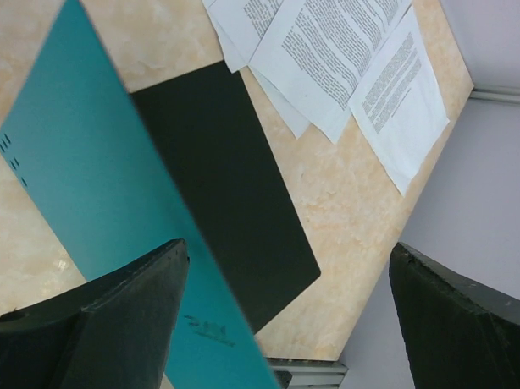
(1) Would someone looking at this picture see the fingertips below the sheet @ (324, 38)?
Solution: Yes.
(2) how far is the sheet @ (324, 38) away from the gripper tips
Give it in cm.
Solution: 43.5 centimetres from the fingertips.
